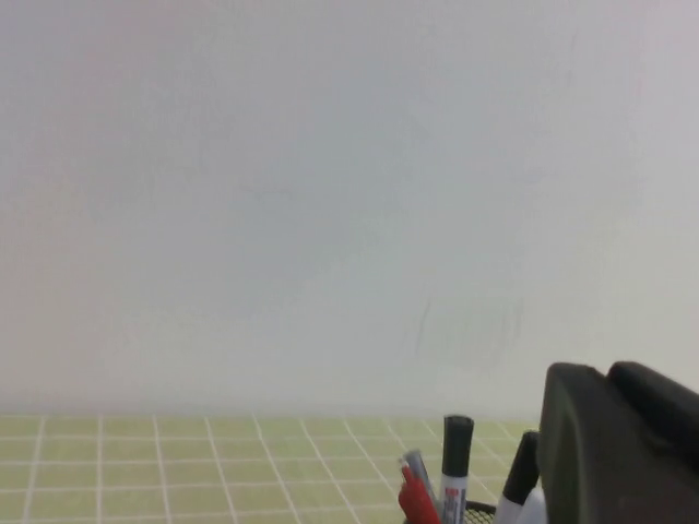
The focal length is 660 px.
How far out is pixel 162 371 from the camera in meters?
0.65

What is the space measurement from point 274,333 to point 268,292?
45 mm

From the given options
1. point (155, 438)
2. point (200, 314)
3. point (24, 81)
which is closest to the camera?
point (24, 81)

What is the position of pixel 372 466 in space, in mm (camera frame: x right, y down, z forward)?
(28, 182, 616)

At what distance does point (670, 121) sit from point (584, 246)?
0.17 m

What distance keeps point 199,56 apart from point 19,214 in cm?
20.8

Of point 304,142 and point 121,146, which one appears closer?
point 121,146

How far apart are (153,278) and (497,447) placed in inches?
15.50

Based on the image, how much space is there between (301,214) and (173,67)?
17.8 centimetres

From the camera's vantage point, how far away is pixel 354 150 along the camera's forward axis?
651 mm

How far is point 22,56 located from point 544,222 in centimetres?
53.7

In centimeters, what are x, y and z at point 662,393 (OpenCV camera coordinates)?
(4.7, 1.8, 9.9)

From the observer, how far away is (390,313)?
2.332 feet

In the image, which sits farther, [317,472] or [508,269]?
[508,269]

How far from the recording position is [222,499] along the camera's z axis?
0.53m

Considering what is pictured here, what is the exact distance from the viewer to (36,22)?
0.54m

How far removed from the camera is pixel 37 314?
60.2 cm

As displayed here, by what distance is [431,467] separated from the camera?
2.081 feet

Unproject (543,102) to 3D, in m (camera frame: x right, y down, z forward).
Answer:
(0.211, -0.178, 0.700)

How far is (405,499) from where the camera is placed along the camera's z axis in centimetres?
34.8

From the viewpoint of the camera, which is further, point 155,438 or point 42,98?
point 155,438

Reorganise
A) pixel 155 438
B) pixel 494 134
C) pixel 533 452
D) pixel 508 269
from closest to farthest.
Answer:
pixel 533 452
pixel 155 438
pixel 494 134
pixel 508 269

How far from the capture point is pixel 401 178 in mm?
674
